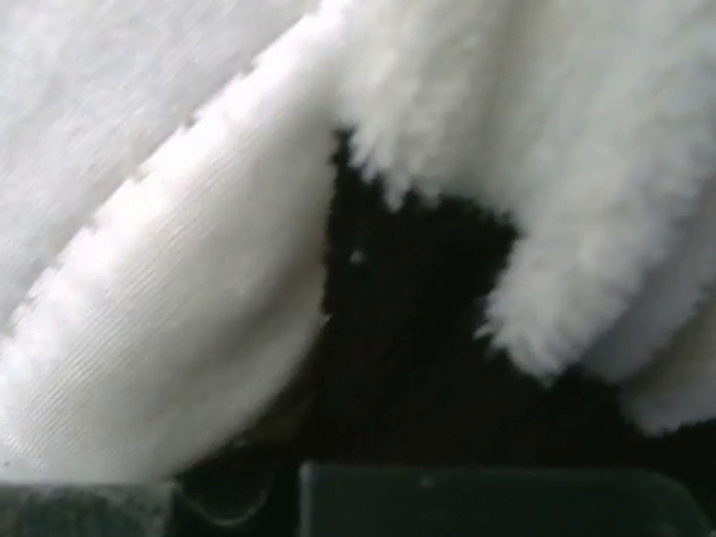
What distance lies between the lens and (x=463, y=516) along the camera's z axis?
0.105 feet

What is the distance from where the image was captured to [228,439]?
89 millimetres

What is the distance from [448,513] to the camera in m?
0.032

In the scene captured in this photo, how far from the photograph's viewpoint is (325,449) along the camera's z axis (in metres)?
0.085

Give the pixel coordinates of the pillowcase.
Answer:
(648, 122)

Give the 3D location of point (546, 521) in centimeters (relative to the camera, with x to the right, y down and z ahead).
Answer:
(0.9, 1.2, 3.2)

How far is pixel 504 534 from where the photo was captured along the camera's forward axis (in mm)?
31

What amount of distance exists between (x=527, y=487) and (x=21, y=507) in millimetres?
25

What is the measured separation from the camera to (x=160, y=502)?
1.44 inches

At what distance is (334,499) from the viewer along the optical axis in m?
0.033

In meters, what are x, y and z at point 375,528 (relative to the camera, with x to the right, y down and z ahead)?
(0.001, 0.013, 0.032)

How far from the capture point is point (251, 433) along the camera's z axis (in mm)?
89
